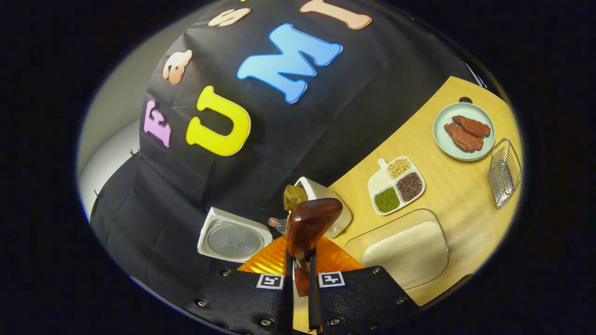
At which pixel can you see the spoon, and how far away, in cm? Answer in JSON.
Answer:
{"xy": [309, 223], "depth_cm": 8.0}

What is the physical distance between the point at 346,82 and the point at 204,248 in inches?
33.05

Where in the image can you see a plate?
(461, 132)

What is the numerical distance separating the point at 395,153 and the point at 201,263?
4.587ft

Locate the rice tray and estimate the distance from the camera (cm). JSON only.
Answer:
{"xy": [405, 251], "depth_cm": 21.1}

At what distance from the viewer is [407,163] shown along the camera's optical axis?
1.150ft

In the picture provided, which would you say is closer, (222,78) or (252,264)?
(252,264)

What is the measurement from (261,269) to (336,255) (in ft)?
0.184

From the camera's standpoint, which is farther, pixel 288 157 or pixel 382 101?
pixel 288 157

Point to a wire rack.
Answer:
(503,172)

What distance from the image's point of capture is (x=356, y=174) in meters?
0.561

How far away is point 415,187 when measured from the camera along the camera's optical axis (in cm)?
29.3

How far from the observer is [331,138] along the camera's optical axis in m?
0.599

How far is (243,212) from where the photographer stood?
32.57 inches

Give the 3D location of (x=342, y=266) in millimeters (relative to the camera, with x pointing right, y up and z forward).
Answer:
(30, -74, 80)

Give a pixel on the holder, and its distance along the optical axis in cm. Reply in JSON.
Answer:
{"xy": [326, 204], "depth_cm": 8.2}

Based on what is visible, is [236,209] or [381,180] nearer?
[381,180]

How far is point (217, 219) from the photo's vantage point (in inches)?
13.75

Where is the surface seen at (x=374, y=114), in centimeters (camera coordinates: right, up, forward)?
(30.8, 26.1, 51.1)

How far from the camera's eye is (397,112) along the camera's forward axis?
0.476 metres

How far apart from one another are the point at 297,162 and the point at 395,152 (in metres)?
0.414

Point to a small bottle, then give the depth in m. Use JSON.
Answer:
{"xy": [278, 224], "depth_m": 0.431}

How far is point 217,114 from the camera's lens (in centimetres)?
53.6
